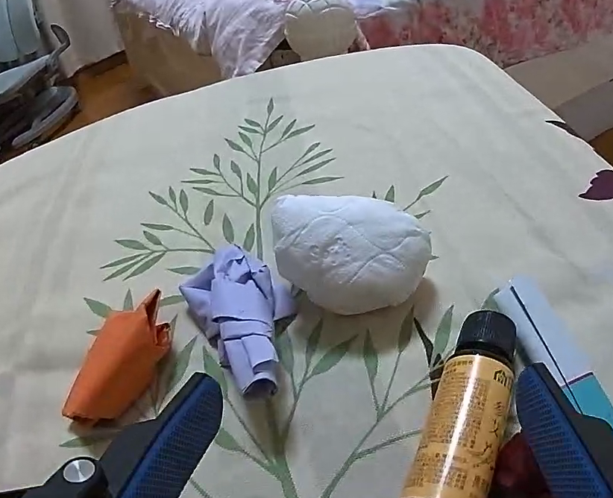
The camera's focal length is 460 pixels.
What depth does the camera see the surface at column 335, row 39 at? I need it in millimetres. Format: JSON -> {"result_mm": 537}
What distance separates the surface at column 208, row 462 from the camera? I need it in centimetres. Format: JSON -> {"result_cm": 13.9}
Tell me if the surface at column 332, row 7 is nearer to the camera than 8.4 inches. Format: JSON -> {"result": false}
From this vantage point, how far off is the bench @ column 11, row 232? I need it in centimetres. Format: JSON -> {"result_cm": 26.3}
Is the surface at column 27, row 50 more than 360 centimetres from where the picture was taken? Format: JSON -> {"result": false}
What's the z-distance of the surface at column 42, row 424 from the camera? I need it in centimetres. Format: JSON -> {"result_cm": 15.8}
